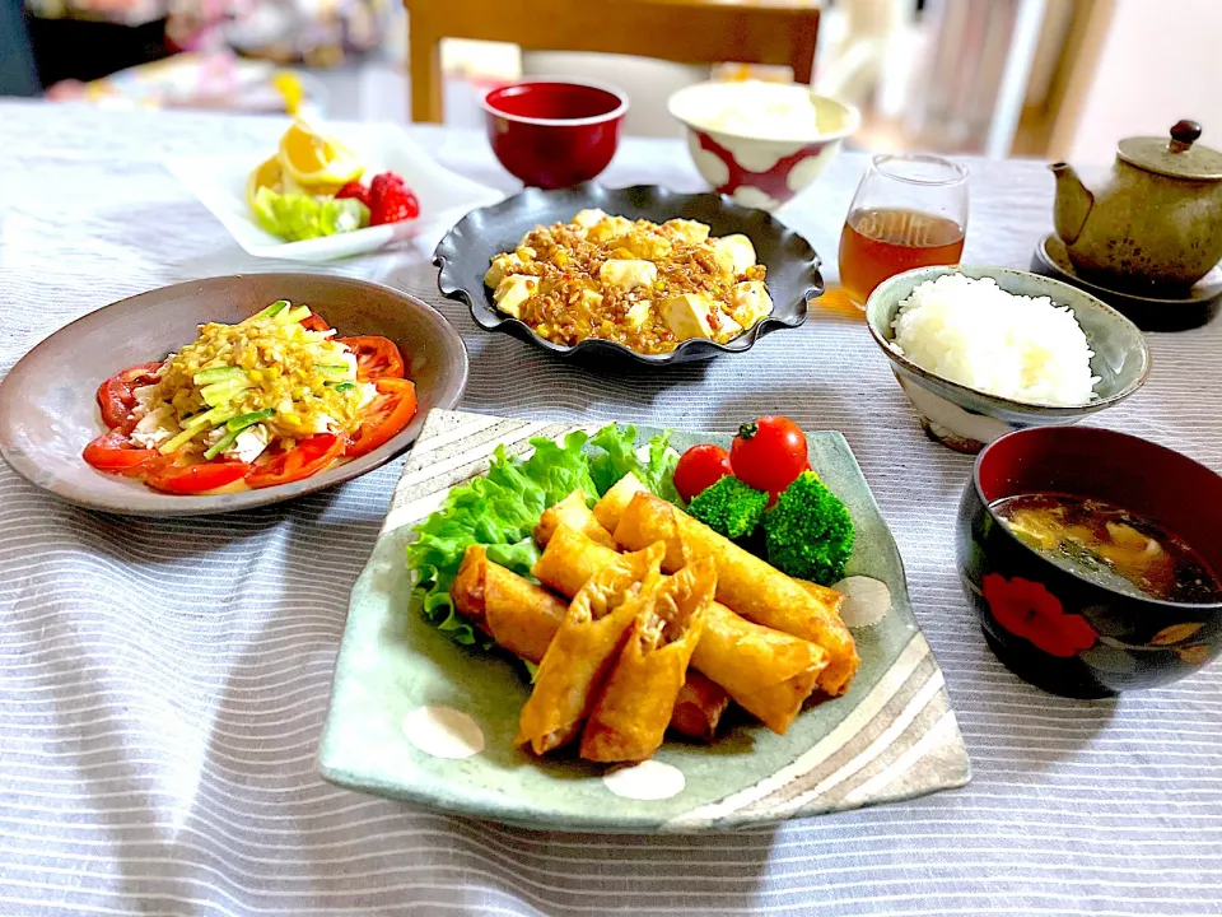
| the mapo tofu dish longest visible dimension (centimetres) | 14.7 |
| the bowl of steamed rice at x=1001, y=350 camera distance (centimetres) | 57.9 |
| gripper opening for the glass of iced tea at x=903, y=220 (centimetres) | 6.7 |
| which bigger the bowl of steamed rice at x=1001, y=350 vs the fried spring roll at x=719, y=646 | bowl of steamed rice |
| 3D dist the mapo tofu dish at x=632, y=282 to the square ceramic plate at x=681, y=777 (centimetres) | 29.8 |
